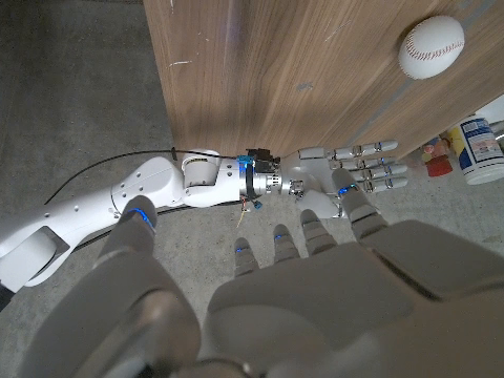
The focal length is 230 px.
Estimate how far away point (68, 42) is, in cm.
100.4
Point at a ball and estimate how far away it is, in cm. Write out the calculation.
Position in the image: (433, 43)
Opposite edges: (412, 29), (449, 65)
Apparent size = sqrt((449 - 412)^2 + (65 - 29)^2) = 52 px
Real size ≈ 6.8 cm
Depth = focal length * real size / apparent size = 230 * 6.8 / 52 = 30.1 cm
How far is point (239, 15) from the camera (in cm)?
31.3
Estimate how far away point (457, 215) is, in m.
0.979
